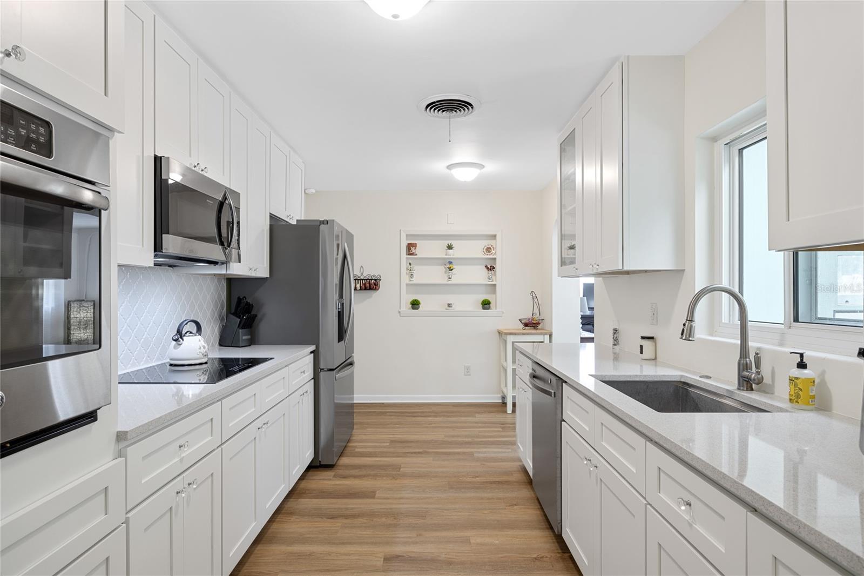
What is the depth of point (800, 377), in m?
1.532
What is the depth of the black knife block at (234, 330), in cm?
328.9
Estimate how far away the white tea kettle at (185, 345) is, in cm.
240.0
